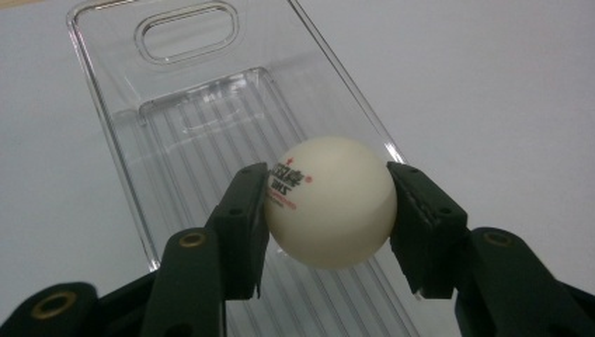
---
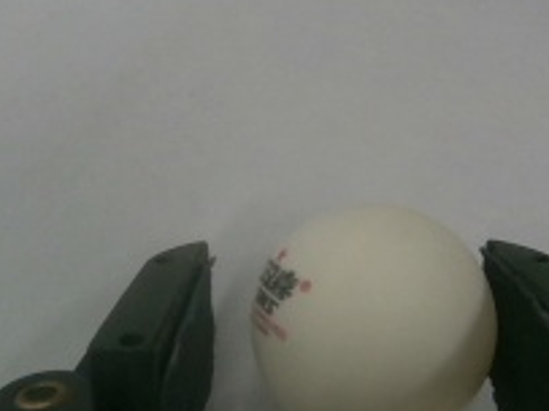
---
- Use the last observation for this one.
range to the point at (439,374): 2.9 inches
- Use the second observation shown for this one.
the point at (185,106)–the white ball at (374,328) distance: 3.7 inches
